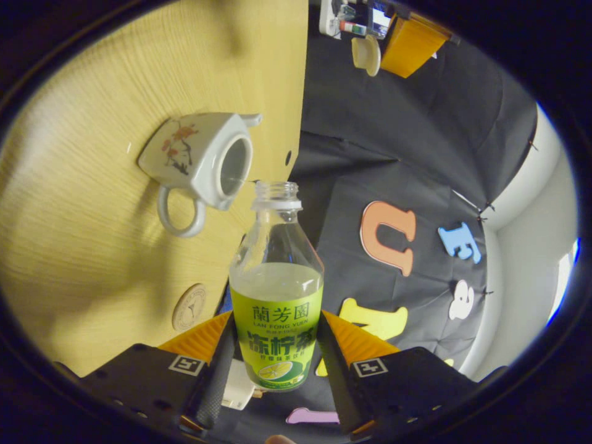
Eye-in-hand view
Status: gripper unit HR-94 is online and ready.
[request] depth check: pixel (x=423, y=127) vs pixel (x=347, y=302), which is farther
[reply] Pixel (x=423, y=127) is further away.
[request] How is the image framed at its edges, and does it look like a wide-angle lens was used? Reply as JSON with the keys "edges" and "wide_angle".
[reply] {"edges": "dark, rounded border", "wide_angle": true}
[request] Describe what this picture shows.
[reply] A gripper holds a clear plastic drink bottle with a green label beside a wooden table with a white teapot on it, with a dark sheet and colourful letters in the background.
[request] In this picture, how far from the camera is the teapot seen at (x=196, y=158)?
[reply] Close to 86 millimetres.
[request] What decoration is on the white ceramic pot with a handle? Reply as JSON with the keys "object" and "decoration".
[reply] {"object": "white ceramic pot", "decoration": "painted branch with red flowers"}
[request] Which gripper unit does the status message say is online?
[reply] HR-94
